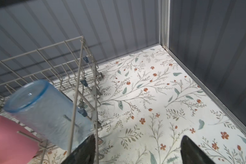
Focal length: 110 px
Would the grey-blue cup at (46, 109) remain out ahead of the end effector after it moves 60 mm forward? yes
How far across, left or right, is the grey-blue cup at (46, 109) from the jaws? (in millimeters) No need to be exact. left: 151 mm
